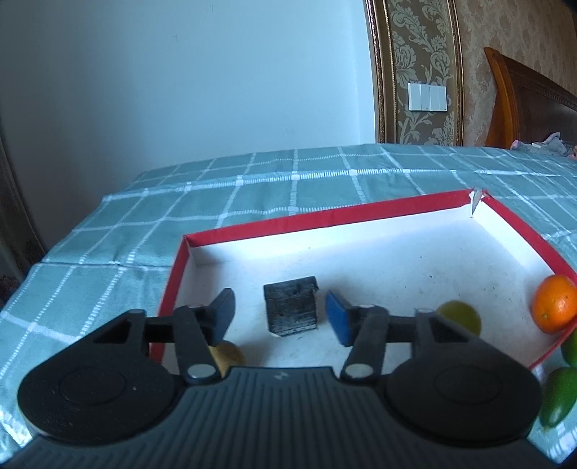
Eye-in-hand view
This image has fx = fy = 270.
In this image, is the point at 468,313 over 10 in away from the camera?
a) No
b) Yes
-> a
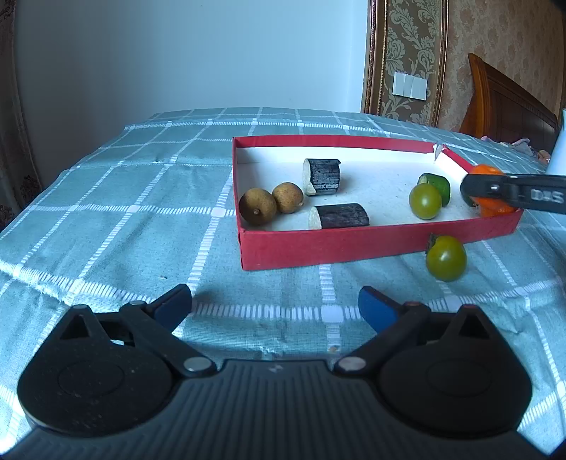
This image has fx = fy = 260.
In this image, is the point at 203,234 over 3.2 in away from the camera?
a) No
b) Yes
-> b
